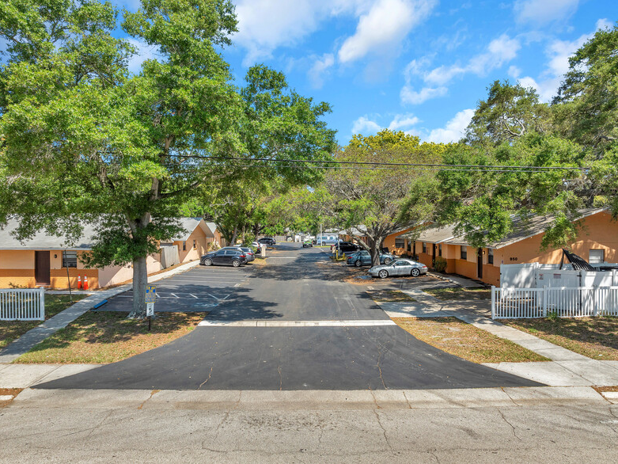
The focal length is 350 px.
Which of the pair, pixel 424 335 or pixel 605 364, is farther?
pixel 424 335

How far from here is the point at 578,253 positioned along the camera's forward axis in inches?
735

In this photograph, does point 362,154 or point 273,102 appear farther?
point 362,154

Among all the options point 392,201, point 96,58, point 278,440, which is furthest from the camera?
point 392,201

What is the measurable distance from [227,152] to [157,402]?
822 cm

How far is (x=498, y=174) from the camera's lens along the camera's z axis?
14401 mm

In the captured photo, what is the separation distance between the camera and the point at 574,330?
12.0m

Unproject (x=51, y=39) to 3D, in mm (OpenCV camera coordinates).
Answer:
(-8514, -6360, 11565)

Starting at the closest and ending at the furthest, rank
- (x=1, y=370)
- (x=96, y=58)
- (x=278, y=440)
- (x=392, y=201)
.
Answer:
(x=278, y=440), (x=1, y=370), (x=96, y=58), (x=392, y=201)

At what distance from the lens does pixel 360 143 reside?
44.5 meters

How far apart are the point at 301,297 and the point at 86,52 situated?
45.6 ft

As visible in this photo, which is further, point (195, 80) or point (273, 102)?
point (273, 102)

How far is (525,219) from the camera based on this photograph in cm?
1426

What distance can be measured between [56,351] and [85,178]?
17.9ft

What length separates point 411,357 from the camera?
9.91 meters

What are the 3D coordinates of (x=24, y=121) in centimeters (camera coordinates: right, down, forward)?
(-683, -266, 843)

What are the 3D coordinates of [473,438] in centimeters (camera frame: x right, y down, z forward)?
(275, 344, 587)

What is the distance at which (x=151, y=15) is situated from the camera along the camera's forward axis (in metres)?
12.6

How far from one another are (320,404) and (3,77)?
43.5 ft

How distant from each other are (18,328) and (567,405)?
16471 millimetres

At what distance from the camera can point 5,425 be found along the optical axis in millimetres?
6323

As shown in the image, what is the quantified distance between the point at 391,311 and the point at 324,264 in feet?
74.1

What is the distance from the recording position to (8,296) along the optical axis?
14518 mm
